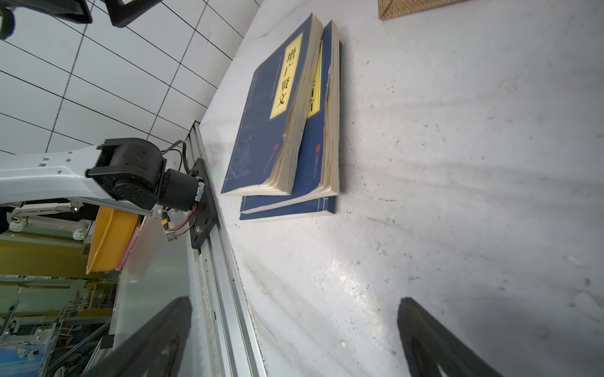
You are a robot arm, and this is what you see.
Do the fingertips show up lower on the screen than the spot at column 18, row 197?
yes
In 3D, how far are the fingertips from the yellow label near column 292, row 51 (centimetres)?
24.2 centimetres
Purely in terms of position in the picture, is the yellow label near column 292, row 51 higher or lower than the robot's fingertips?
higher
